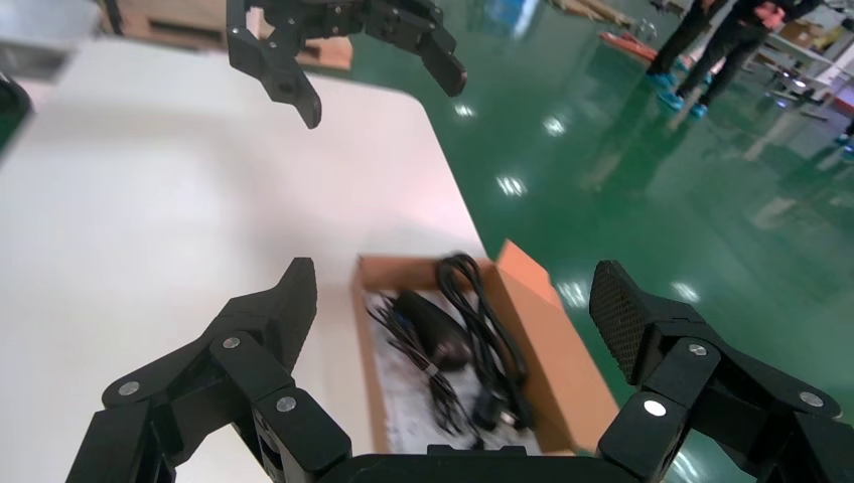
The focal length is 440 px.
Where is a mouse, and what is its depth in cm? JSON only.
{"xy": [443, 336], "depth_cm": 45.7}
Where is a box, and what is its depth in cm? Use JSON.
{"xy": [567, 392], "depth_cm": 46.7}
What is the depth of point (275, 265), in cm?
51.6
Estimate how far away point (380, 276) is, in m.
0.518
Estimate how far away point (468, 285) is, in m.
0.559
